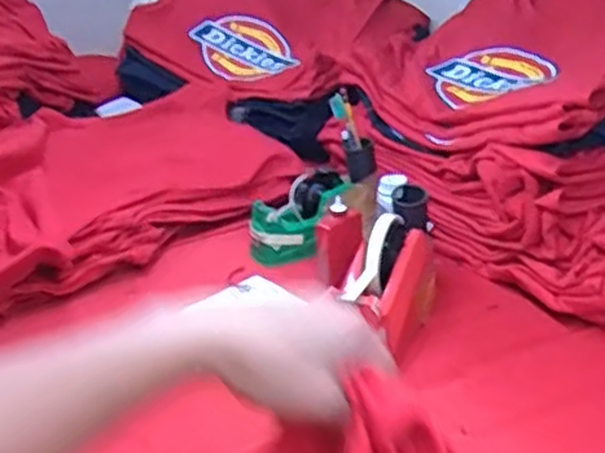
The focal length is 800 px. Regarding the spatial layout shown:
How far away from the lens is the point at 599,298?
31.84 inches

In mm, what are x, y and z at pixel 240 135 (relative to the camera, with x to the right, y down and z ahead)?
(-98, -144, 1255)

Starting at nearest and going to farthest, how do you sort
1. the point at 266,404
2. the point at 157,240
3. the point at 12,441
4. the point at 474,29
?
the point at 12,441, the point at 266,404, the point at 157,240, the point at 474,29

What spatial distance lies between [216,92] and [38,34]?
41.5cm

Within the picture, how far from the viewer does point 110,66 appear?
162.7 cm

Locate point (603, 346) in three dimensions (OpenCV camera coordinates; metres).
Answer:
(0.305, 0.122, 0.815)

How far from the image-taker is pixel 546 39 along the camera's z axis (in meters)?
1.079

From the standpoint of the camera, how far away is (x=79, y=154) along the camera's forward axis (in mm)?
1251

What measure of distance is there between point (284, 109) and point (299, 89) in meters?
0.053

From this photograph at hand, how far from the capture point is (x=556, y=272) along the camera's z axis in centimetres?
84.8

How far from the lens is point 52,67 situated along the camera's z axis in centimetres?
150.6

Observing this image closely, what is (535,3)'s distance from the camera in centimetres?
116.5

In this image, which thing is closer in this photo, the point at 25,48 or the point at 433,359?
the point at 433,359

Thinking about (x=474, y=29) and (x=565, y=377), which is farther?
(x=474, y=29)

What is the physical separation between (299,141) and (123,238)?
16.63 inches

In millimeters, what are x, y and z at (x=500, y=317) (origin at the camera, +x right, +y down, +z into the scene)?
(218, 100, 880)

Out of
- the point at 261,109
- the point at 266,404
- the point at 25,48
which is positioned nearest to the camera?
the point at 266,404

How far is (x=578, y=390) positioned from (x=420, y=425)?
0.429m

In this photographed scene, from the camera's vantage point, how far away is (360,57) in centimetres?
114.6

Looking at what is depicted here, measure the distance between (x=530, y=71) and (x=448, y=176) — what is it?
0.654ft

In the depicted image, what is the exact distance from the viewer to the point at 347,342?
16.45 inches

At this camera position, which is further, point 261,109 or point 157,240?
point 261,109

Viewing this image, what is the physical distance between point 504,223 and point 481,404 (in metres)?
0.239
